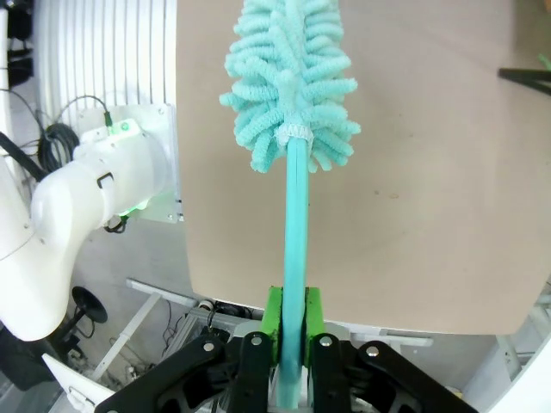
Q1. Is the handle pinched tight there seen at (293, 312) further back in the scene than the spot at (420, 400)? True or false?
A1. True

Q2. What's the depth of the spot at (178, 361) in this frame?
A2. 9 cm

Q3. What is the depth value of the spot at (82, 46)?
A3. 49 cm

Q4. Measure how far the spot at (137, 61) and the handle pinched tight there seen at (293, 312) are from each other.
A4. 53 cm

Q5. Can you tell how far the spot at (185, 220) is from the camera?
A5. 47 cm

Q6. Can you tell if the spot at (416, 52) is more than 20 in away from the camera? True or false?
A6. False

